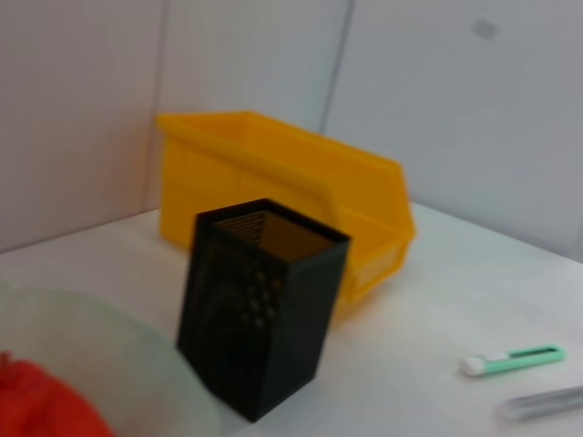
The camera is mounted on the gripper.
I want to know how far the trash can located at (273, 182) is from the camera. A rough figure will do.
About 44 centimeters.

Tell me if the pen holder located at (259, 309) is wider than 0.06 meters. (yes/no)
yes

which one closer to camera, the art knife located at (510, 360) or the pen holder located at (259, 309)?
The pen holder is nearer.

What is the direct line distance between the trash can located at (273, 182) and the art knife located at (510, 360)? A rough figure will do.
Close to 24 centimeters.

